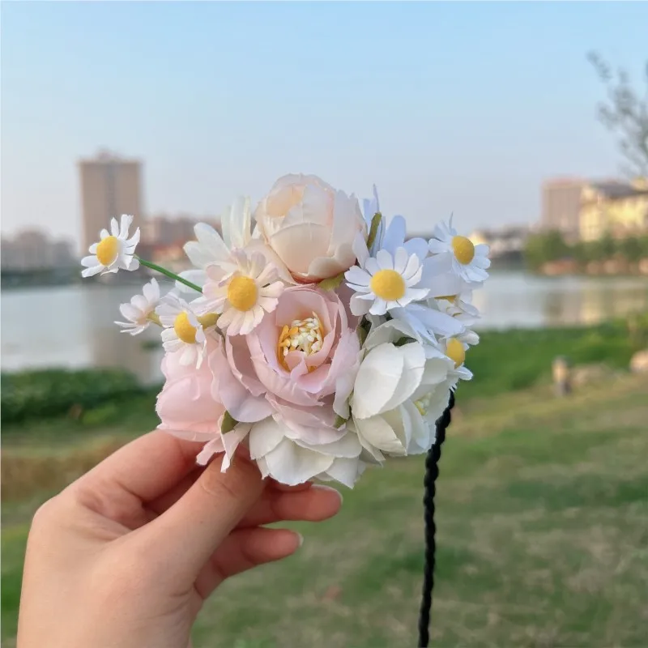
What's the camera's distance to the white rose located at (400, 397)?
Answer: 28.9cm
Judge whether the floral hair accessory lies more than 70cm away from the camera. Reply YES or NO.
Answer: NO
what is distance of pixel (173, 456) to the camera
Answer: 40.2cm
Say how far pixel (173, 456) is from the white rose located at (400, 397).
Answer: 14.7cm
